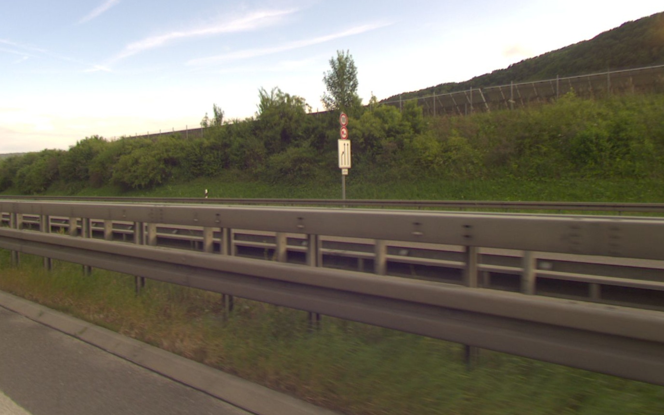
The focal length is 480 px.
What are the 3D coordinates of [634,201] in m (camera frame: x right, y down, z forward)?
(12.64, -0.27, 21.54)

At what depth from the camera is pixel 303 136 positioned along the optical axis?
36038 millimetres

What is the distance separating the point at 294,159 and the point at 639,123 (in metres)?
19.7

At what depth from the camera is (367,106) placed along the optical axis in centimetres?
3454

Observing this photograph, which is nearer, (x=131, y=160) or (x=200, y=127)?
(x=131, y=160)

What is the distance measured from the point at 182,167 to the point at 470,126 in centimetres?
2428

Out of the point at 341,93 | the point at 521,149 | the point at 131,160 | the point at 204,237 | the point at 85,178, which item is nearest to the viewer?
the point at 204,237

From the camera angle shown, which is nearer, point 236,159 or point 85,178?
point 236,159

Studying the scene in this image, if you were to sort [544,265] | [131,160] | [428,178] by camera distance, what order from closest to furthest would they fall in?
[544,265]
[428,178]
[131,160]

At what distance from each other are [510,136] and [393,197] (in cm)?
697

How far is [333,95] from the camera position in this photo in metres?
37.7

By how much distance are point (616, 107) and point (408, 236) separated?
27953 millimetres

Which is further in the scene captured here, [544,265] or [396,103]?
[396,103]

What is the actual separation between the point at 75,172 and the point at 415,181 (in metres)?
40.0

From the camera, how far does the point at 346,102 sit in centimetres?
3650

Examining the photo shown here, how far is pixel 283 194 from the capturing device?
110 feet

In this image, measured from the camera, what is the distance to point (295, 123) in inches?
1542

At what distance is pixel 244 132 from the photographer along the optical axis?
39076 mm

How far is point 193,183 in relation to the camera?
4043 cm

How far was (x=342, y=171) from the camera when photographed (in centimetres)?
2819

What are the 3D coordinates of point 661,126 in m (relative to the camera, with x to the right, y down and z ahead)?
(15.32, -3.74, 23.94)

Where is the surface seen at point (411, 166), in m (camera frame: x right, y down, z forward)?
(4.79, -2.43, 29.67)

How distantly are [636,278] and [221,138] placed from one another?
3901 cm
